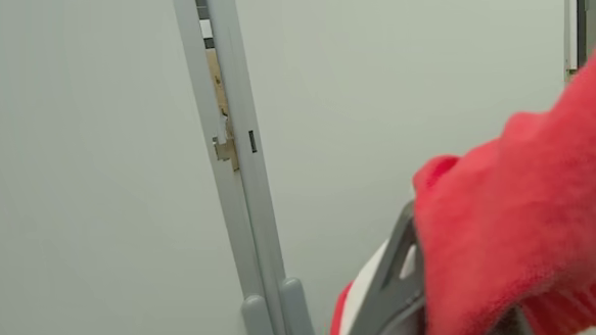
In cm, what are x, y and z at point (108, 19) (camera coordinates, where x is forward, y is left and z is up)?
(68.9, 22.4, 18.0)

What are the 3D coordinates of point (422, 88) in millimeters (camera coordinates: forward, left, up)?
(982, -247, 160)

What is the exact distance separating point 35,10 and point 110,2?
82mm

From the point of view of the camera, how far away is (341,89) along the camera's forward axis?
0.879 meters

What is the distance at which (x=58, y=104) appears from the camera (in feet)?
2.201

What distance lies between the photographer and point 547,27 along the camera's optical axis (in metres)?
1.196

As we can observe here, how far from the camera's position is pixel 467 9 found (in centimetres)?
102.7

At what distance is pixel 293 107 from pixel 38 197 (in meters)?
0.362

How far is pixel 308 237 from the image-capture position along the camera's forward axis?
876mm

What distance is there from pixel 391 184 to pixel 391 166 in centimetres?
3.4

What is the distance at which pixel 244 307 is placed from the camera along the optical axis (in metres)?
0.825

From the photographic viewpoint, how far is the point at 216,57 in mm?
769

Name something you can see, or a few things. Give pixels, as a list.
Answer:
- jersey (547,184)

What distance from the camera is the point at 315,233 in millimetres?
885

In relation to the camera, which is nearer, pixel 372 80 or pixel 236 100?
pixel 236 100

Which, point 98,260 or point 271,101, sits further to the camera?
point 271,101

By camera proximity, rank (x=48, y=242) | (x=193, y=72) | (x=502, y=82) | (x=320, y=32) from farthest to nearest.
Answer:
(x=502, y=82) > (x=320, y=32) > (x=193, y=72) > (x=48, y=242)

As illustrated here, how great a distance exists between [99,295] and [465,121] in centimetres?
75.8
